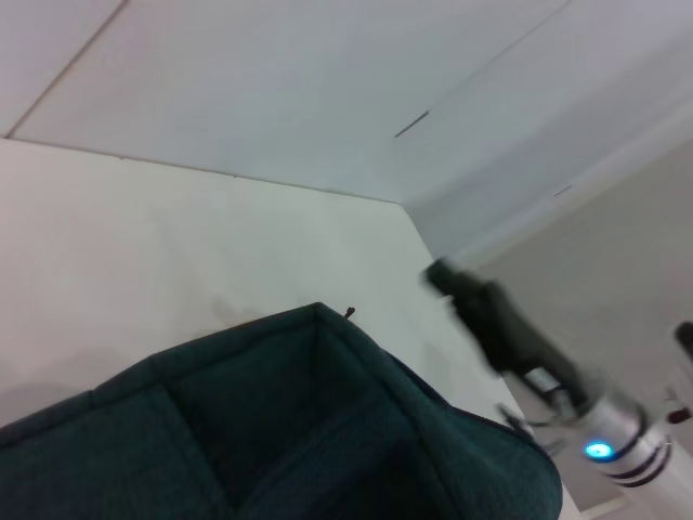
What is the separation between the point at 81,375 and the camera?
14.53 inches

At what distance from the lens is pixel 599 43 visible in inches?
28.08

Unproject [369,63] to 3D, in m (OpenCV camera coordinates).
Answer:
(0.024, -0.162, 0.535)

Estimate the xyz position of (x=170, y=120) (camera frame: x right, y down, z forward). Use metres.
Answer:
(-0.123, -0.104, 0.482)

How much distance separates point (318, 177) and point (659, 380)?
3.944ft

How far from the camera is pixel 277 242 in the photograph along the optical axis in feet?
2.008

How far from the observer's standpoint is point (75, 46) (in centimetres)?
37.4

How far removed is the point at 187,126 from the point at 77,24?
14.3 cm

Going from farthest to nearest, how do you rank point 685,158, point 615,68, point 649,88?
point 685,158, point 649,88, point 615,68

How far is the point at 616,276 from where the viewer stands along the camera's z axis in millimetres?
1564

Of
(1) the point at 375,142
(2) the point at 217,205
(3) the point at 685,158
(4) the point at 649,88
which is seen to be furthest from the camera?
(3) the point at 685,158

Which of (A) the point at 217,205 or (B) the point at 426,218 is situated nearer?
(A) the point at 217,205

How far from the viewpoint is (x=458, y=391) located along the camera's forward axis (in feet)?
2.472

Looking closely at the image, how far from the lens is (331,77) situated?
0.528 meters

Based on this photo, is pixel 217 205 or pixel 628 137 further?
pixel 628 137

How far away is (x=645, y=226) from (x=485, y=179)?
0.721m

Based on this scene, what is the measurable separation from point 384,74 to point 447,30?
0.200 ft

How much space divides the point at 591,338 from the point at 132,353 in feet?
4.625

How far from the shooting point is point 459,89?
0.657 meters

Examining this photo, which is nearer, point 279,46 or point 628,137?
point 279,46

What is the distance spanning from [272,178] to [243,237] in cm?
10.3

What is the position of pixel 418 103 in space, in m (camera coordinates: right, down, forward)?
(0.077, -0.156, 0.643)

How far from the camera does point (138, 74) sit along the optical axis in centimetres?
41.9
